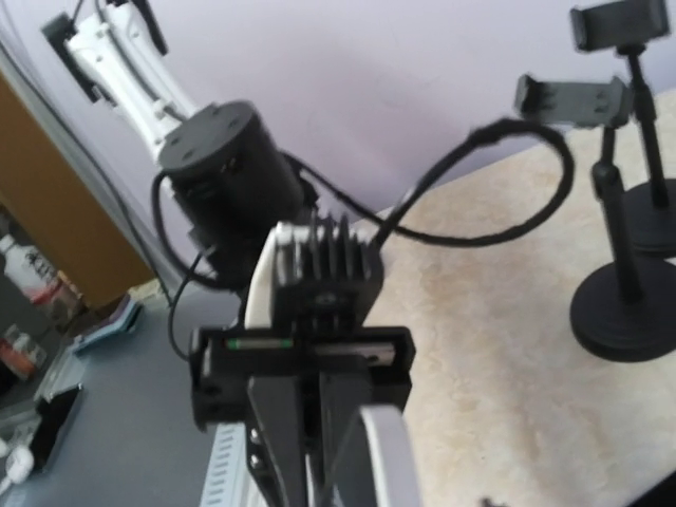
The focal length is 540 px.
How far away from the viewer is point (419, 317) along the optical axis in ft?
1.86

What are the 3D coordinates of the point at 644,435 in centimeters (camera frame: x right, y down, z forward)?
(22.5, 13.1, 34.5)

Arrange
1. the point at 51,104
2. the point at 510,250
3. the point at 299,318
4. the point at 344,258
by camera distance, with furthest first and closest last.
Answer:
the point at 51,104
the point at 510,250
the point at 299,318
the point at 344,258

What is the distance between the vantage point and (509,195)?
65.8cm

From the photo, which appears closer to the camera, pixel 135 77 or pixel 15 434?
pixel 135 77

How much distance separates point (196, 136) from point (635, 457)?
0.36m

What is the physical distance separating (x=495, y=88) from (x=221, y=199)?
1.905 feet

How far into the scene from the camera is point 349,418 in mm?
205

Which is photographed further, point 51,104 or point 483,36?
point 51,104

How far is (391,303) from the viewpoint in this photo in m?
0.61

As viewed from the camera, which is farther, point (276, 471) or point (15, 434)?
point (15, 434)

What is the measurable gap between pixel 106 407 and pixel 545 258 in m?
0.62

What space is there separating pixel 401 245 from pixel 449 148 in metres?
0.18

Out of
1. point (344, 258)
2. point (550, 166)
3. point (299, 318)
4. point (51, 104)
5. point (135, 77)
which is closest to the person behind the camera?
point (344, 258)

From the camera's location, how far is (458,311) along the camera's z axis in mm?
546

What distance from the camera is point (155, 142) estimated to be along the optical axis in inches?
14.24

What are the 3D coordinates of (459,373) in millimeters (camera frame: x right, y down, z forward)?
(117, 110, 481)

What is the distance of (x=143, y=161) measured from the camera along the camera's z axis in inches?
31.66

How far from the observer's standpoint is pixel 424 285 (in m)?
0.61

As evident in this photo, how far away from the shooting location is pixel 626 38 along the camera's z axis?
0.36 m

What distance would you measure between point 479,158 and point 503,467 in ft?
1.60

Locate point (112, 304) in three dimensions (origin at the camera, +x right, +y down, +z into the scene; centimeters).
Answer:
(-38.3, 8.8, 89.5)

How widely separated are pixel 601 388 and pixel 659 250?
0.503ft
